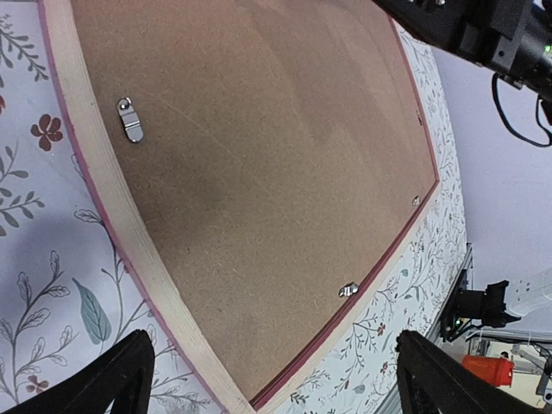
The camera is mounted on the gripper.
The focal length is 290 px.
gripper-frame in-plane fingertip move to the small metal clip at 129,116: left 0.069 meters, up 0.070 meters
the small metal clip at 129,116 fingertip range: 0.120 meters
